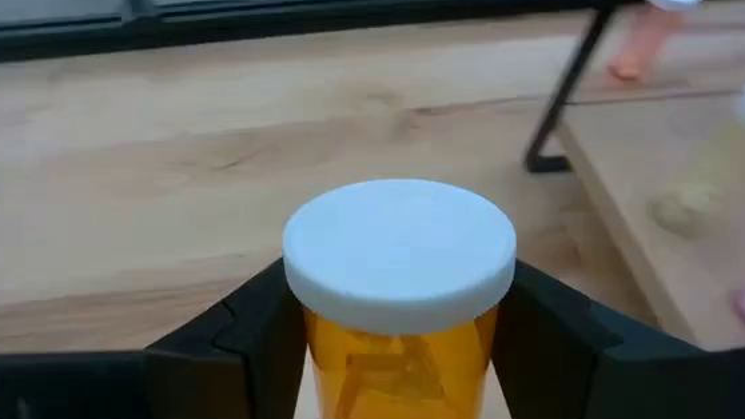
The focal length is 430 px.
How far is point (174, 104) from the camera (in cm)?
27.8
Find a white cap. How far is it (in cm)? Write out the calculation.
Position in the image: (399, 252)
Edges: (283, 257), (514, 257)
Apparent span = 514 − 283 = 231 px
Actual span ≈ 4.3 cm
Distance = focal length × actual span / apparent span = 430 × 4.3 / 231 = 8.0 cm
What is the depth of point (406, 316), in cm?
7.1
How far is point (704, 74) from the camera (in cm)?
30.9
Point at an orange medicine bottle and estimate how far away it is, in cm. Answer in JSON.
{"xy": [395, 348], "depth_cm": 7.5}
